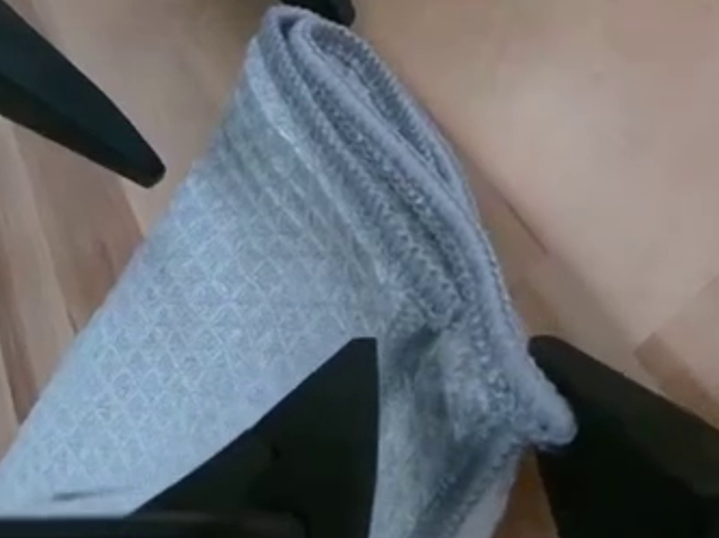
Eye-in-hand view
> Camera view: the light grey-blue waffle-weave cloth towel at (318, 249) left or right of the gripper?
Left.
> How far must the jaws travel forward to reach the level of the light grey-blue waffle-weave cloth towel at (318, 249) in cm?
Approximately 2.8 centimeters.
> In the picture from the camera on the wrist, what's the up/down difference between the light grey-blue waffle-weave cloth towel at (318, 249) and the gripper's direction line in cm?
0.9 centimeters up.
